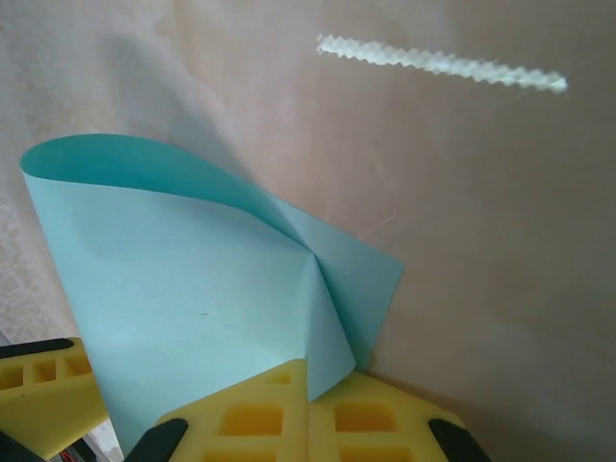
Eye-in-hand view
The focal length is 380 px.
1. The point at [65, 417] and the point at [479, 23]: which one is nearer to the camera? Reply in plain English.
The point at [479, 23], by the look of it.
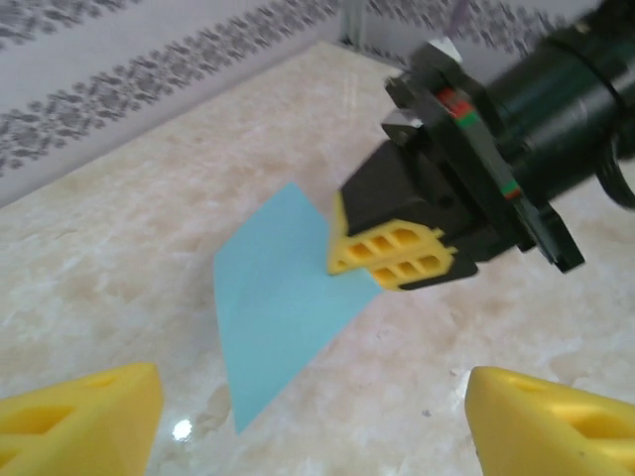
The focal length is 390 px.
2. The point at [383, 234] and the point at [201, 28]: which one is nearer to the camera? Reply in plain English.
The point at [383, 234], by the look of it.
